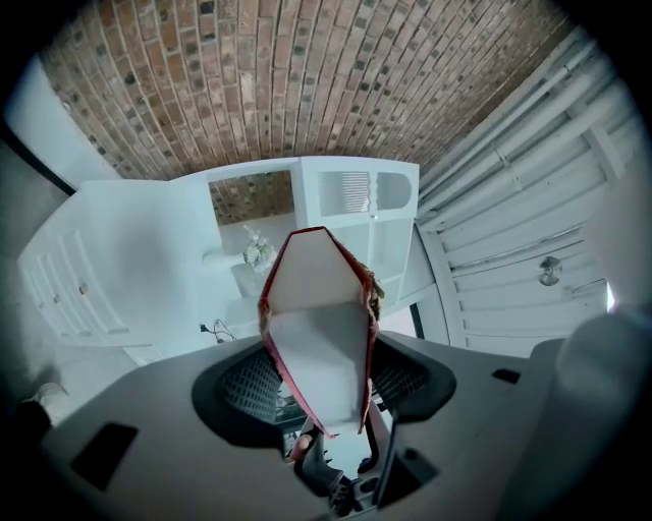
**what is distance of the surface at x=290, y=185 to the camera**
From the viewpoint of this photo, the surface at x=290, y=185 is 107.5 cm away.

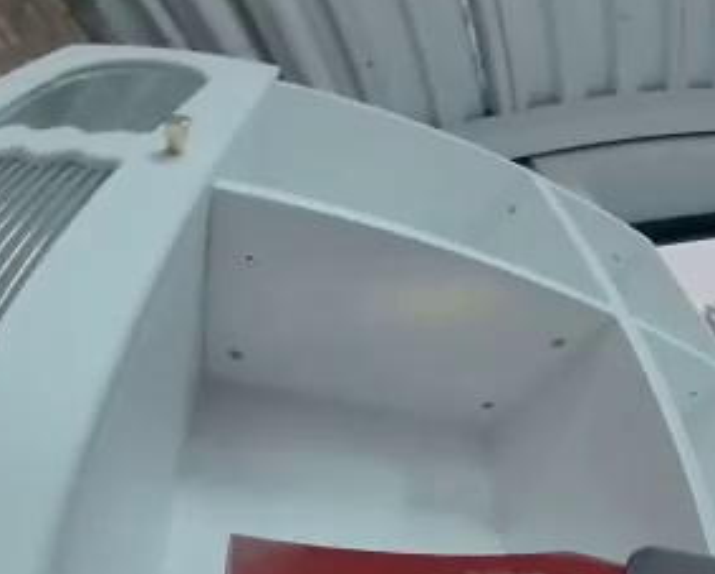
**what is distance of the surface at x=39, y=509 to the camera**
From the viewpoint of this photo, the surface at x=39, y=509 is 8.4 cm away.

